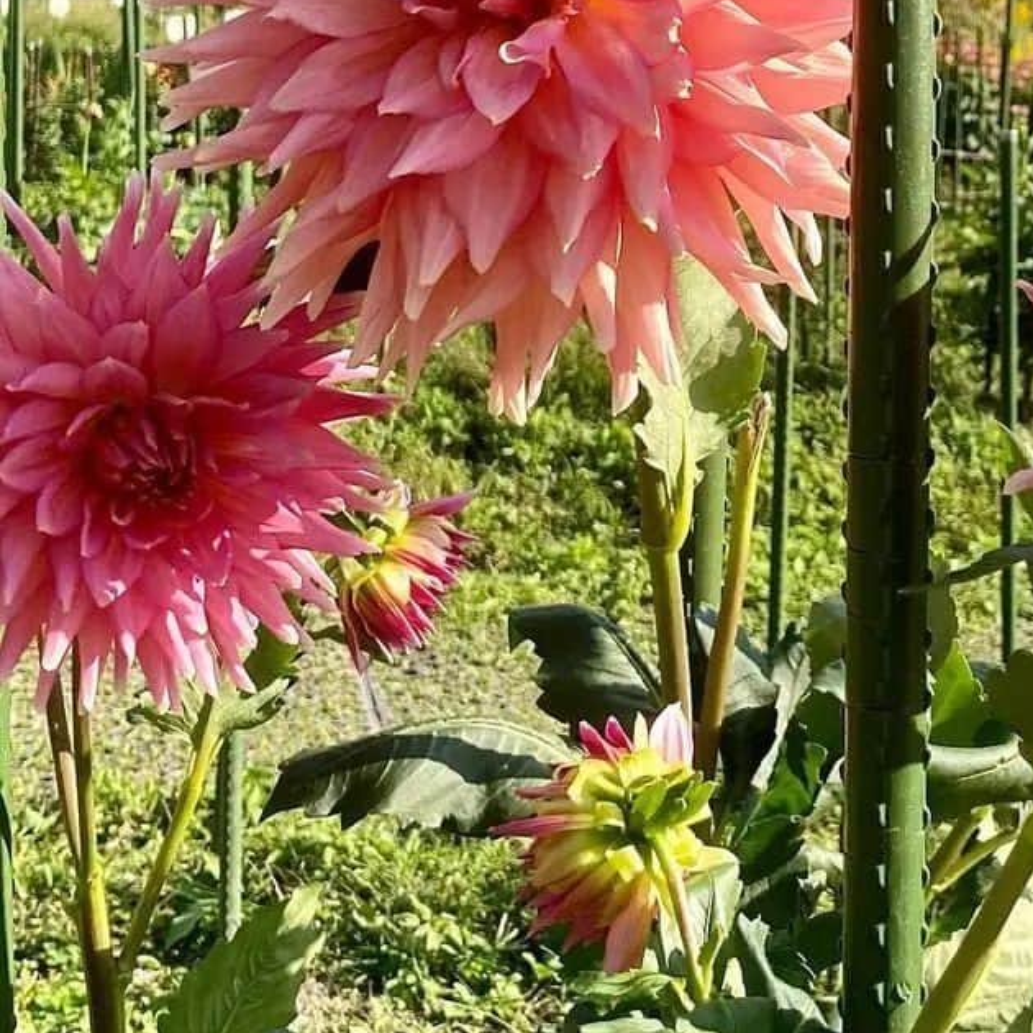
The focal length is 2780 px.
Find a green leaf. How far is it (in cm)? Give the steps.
Position in the image: (417, 776)
Edges: (271, 792), (553, 766)
Size in the image = sqrt((553 - 271)^2 + (792 - 766)^2) = 283 px
Real size: about 9.2 cm
Distance = focal length * real size / size in the image = 2780 * 9.2 / 283 = 90.4 cm
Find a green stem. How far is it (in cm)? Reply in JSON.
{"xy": [958, 976], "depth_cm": 69.3}
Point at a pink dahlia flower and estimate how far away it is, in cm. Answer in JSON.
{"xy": [532, 10], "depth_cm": 66.5}
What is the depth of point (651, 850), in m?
0.763
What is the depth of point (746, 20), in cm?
67.3
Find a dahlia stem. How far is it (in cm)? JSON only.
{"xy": [94, 925], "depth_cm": 83.0}
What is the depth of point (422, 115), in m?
0.650
